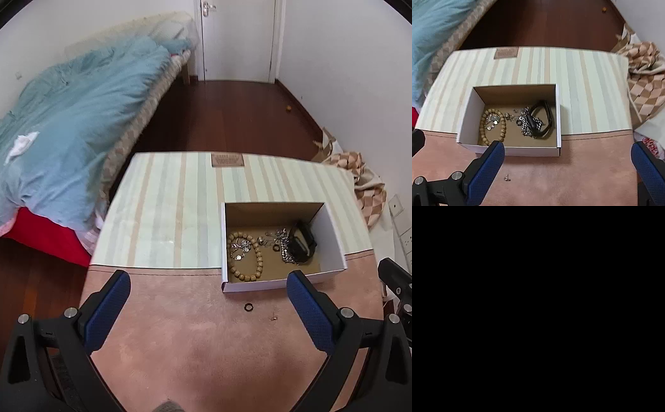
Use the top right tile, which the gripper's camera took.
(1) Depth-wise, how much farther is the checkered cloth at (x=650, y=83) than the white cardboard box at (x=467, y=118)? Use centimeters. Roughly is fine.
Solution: 33 centimetres
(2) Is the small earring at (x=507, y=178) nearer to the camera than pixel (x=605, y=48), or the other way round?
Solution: the small earring at (x=507, y=178)
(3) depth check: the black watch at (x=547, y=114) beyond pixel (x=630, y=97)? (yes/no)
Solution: no
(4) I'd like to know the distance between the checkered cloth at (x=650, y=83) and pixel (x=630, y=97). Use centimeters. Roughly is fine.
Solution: 13 centimetres
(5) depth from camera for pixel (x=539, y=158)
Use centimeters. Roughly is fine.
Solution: 29 centimetres
